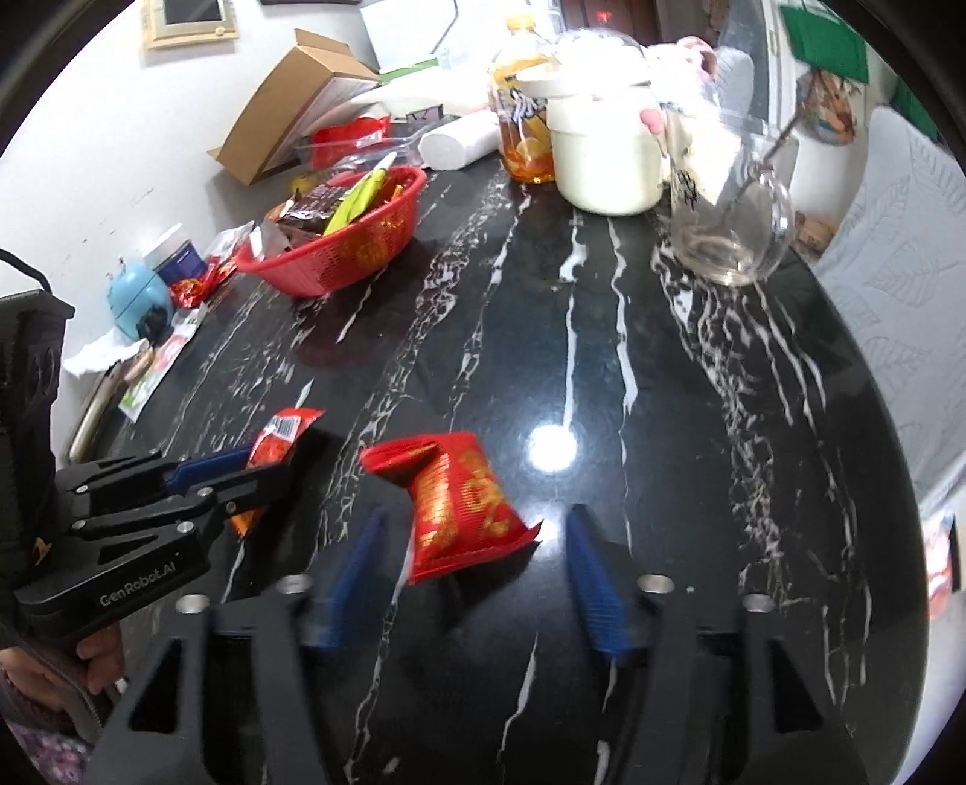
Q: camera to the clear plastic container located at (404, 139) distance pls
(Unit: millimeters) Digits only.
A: 408
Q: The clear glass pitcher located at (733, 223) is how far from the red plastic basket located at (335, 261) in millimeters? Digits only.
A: 262
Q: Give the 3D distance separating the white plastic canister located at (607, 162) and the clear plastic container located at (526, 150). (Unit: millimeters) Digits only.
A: 124
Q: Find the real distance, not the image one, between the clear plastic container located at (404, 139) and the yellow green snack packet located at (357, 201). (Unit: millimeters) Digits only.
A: 283
